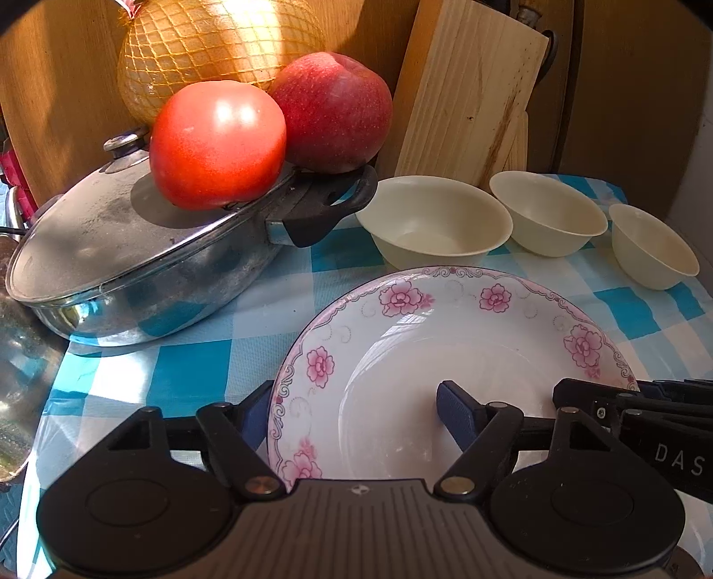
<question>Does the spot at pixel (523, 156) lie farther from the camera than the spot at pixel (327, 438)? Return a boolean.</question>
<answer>true</answer>
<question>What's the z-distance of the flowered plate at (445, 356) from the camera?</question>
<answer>0.172 meters or so.</answer>
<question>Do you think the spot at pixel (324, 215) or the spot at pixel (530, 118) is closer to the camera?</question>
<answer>I'd say the spot at pixel (324, 215).</answer>
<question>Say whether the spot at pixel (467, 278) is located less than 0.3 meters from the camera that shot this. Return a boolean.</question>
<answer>true</answer>
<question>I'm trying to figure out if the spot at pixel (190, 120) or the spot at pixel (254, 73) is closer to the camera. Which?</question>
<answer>The spot at pixel (190, 120).</answer>
